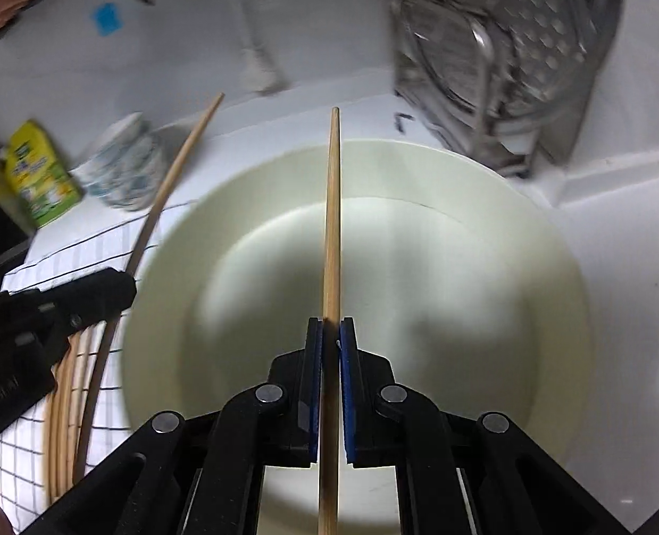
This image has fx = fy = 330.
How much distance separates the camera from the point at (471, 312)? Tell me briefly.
The point at (471, 312) appears at a camera distance of 214 millimetres.

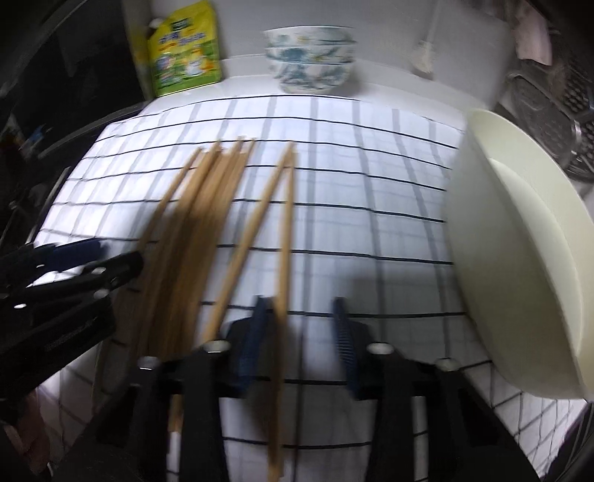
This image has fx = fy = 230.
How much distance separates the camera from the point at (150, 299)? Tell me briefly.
The point at (150, 299) appears at a camera distance of 126 millimetres.

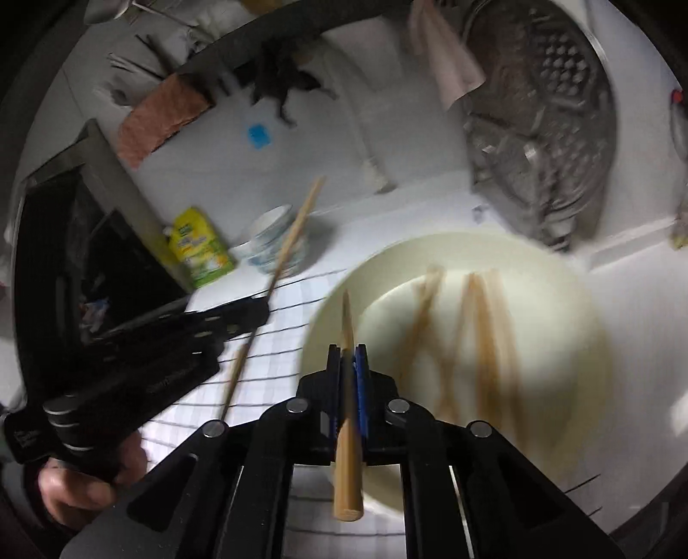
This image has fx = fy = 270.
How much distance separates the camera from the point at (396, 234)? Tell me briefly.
The point at (396, 234) appears at a camera distance of 450 millimetres.

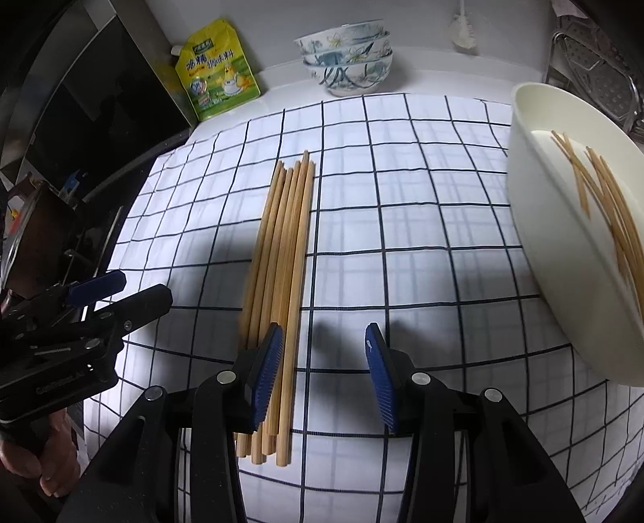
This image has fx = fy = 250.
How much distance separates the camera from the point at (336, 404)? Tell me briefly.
The point at (336, 404) appears at a camera distance of 131 millimetres.

